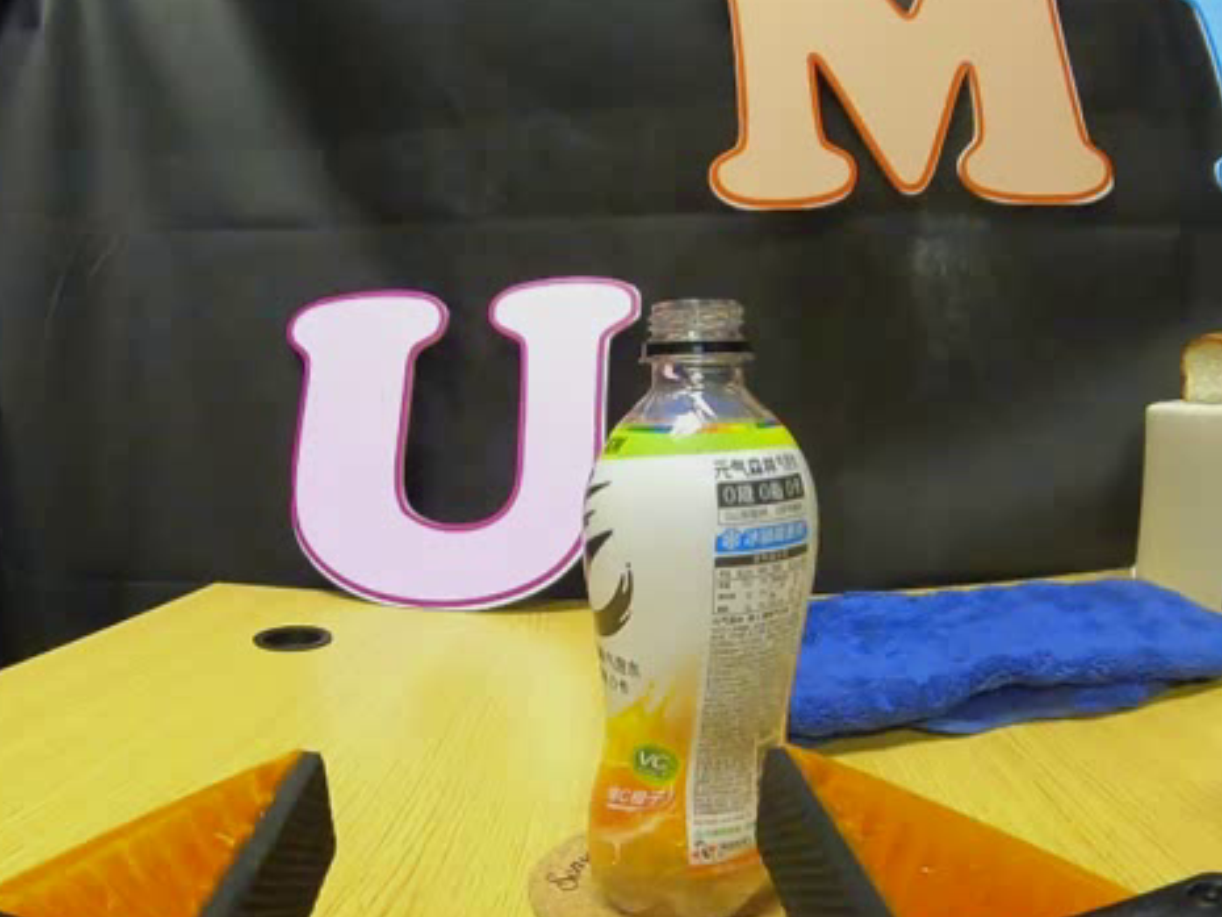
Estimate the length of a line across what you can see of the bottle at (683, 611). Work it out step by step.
Real span ≈ 5.0 cm
Edges: (592, 608), (802, 617)
Span in the image = √((802 − 592)² + (617 − 608)²) = 210 px
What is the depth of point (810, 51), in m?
0.593
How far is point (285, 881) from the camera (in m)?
0.105
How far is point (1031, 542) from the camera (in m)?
0.603
